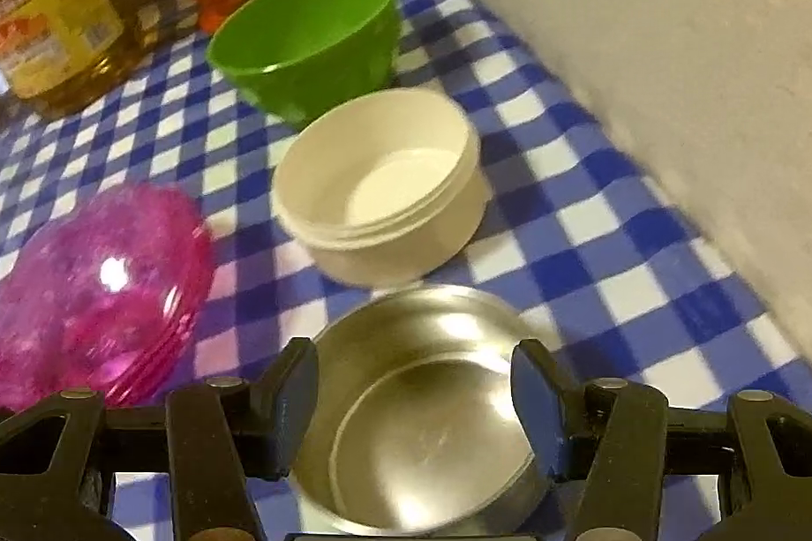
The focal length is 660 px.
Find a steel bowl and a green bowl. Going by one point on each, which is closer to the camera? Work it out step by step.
Steel bowl: at (413, 443), depth ~ 28.5 cm
Green bowl: at (325, 56), depth ~ 41.7 cm
Depths: 28.5 < 41.7
Closer to the camera: steel bowl
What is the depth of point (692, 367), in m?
0.268
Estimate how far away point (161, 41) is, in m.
0.715
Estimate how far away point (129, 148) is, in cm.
56.5
